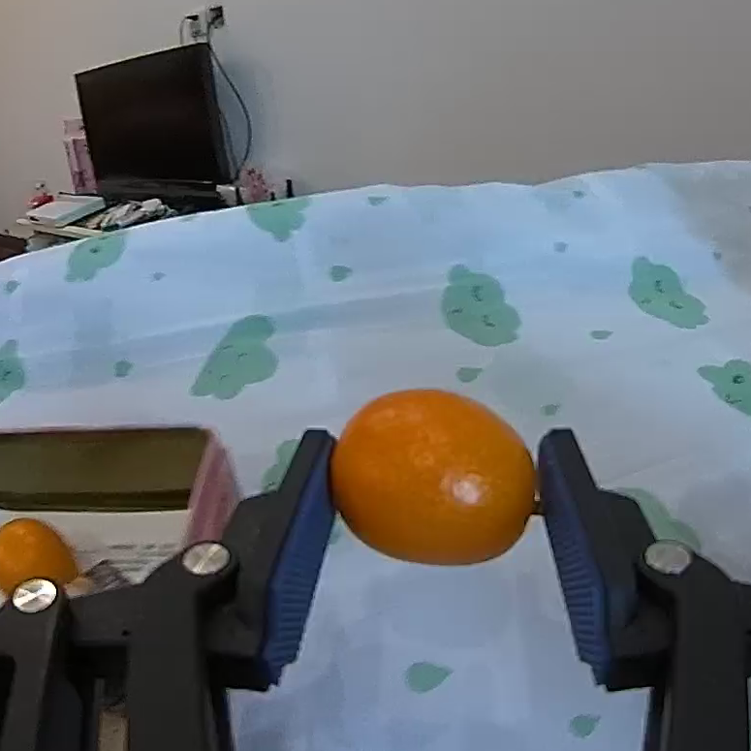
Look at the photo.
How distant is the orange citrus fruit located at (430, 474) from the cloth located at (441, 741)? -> roughly 4 inches
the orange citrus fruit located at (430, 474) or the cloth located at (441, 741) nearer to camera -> the orange citrus fruit
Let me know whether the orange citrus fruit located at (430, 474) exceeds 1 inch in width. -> yep
